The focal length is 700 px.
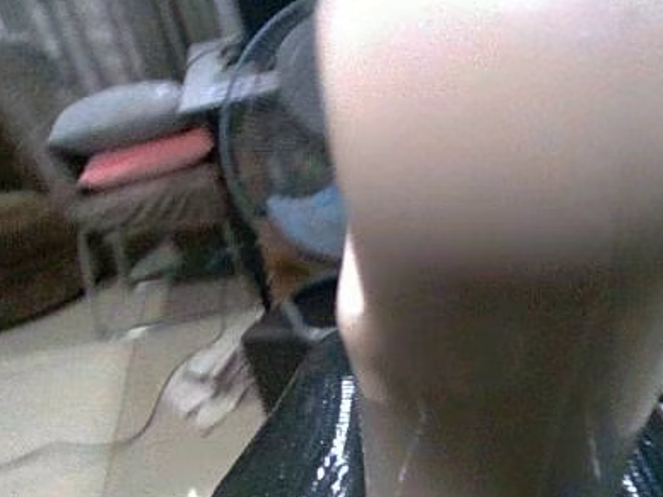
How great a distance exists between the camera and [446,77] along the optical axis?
0.161 ft

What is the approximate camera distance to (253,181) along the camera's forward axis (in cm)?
102.9

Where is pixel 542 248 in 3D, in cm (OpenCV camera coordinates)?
(1.5, 0.0, 5.0)

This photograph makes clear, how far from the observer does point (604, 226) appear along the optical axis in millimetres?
50

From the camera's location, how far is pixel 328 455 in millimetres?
61

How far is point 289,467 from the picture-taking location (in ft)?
0.197

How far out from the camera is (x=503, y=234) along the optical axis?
0.051m

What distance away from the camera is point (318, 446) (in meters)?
0.061

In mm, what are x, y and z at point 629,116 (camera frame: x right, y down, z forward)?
(20, -9, 47)

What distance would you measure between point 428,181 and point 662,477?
3.3 cm

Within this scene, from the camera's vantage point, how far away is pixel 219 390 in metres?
1.455

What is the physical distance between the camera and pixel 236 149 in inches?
40.10

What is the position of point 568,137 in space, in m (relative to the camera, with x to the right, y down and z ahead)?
(0.017, -0.008, 0.048)
